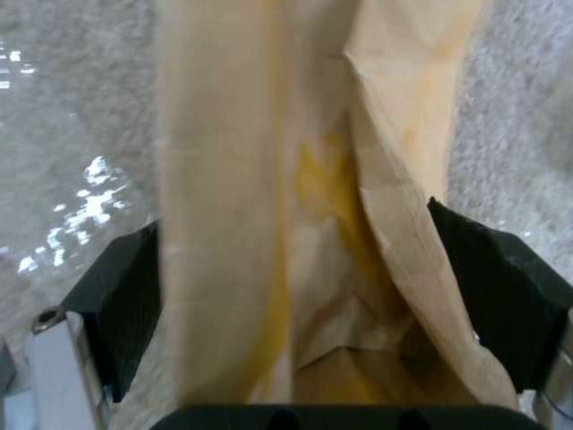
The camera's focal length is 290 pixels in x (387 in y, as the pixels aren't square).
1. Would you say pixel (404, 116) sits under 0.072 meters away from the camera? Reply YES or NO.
NO
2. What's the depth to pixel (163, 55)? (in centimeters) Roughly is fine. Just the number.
12
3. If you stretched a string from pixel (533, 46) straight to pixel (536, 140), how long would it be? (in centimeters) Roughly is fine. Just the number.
5
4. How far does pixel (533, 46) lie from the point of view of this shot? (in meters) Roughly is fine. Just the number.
0.18
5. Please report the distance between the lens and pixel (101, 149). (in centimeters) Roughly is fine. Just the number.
11
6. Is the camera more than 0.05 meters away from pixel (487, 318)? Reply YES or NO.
YES
